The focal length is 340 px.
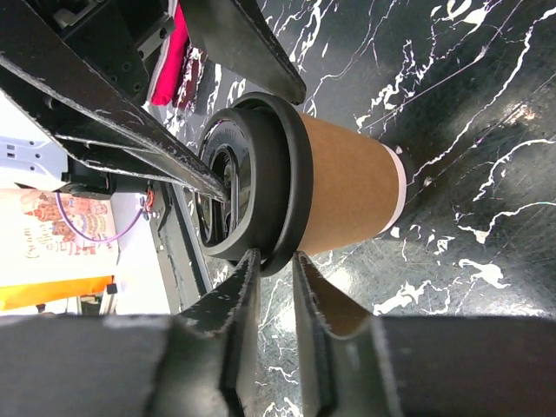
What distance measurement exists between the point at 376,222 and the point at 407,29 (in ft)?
0.372

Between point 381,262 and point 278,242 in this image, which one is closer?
point 278,242

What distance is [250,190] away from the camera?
0.137m

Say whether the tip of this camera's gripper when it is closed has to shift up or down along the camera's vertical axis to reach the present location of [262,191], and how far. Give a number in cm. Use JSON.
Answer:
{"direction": "up", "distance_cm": 2.7}

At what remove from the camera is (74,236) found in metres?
0.821

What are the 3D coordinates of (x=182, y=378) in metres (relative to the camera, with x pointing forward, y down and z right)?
(0.039, 0.019, -0.011)

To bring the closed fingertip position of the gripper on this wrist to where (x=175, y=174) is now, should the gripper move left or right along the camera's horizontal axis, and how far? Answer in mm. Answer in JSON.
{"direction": "left", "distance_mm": 47}

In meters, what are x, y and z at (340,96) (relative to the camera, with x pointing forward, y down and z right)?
(0.239, -0.081, 0.041)

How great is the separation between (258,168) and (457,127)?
0.111m

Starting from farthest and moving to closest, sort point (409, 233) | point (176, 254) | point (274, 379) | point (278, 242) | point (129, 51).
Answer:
point (176, 254) → point (274, 379) → point (409, 233) → point (129, 51) → point (278, 242)

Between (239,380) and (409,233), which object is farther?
(409,233)

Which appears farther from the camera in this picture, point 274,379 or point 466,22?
point 274,379

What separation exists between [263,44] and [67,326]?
0.155m

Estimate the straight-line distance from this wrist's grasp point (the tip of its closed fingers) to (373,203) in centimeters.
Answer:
6.1

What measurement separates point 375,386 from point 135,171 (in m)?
0.161

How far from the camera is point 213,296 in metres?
0.093

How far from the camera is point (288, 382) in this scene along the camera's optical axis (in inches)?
11.71

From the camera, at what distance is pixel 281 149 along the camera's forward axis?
0.139m

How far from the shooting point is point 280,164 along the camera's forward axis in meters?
0.137

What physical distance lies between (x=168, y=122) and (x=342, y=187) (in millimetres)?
452

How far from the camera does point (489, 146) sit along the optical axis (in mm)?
162

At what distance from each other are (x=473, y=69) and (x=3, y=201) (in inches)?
37.93

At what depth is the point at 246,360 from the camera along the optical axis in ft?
0.238

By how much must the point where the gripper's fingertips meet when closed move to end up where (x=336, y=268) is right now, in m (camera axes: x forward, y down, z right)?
(0.097, 0.021, 0.042)

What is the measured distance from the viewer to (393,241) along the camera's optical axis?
0.679ft

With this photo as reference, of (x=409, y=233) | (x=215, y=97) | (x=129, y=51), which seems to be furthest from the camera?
(x=215, y=97)

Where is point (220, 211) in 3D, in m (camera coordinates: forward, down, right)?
(0.172, 0.000, -0.031)
